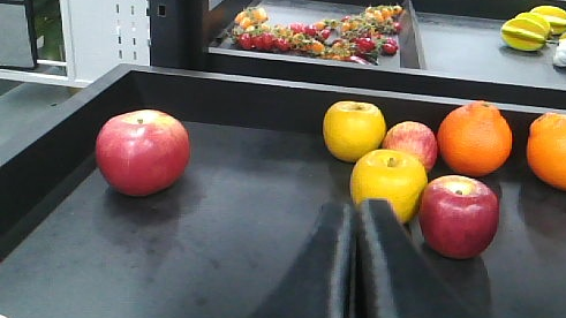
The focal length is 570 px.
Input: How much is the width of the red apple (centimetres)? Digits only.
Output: 7.7
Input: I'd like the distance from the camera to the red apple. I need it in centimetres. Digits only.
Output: 55.3
